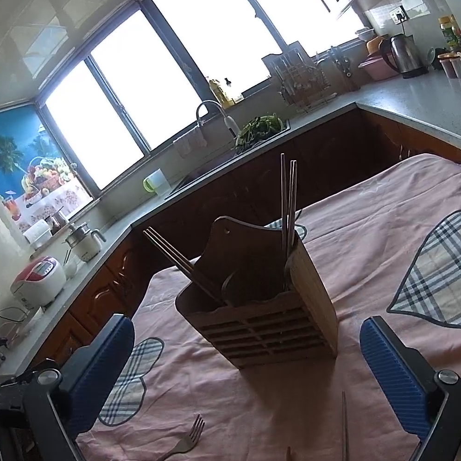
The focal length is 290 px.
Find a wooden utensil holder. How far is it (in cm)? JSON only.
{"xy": [291, 324], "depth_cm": 28.1}
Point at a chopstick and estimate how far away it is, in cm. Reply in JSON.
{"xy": [289, 460], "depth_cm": 21.0}
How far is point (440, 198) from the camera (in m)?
0.389
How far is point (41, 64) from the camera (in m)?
1.546
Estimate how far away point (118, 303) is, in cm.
132.2
